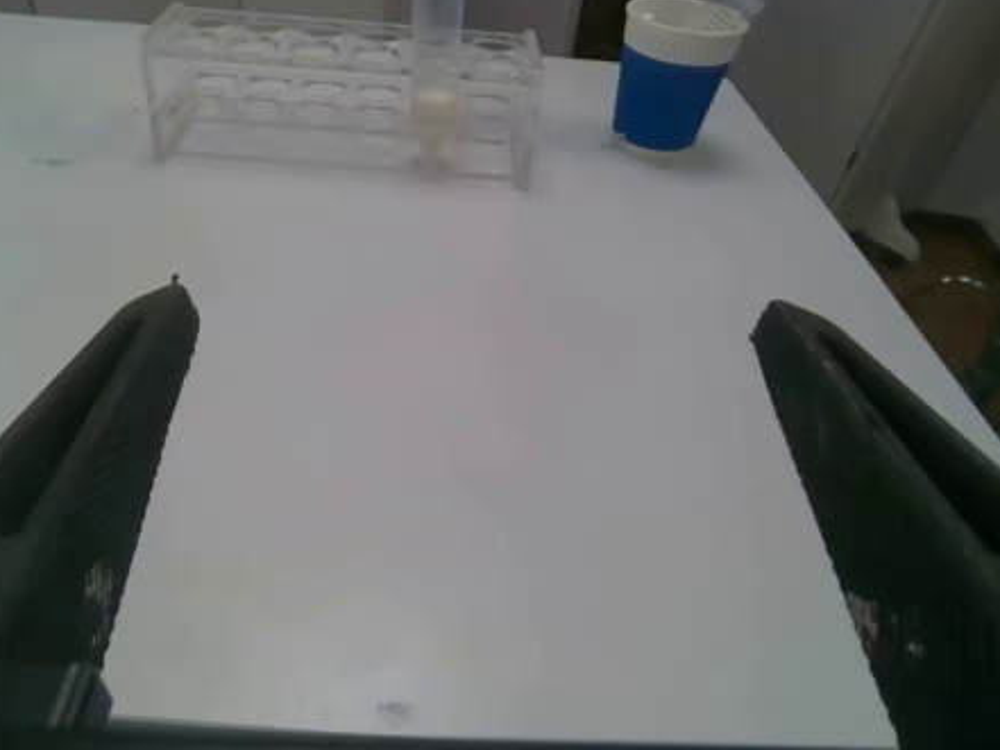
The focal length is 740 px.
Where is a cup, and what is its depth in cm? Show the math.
Position in the image: (683, 28)
Edges: (621, 70), (720, 82)
Apparent size = √((720 - 621)² + (82 - 70)²) = 100 px
True size ≈ 6.3 cm
Distance = focal length · true size / apparent size = 740 · 6.3 / 100 = 46.6 cm
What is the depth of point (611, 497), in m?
0.288
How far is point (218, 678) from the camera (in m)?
0.225
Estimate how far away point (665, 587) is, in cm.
25.9
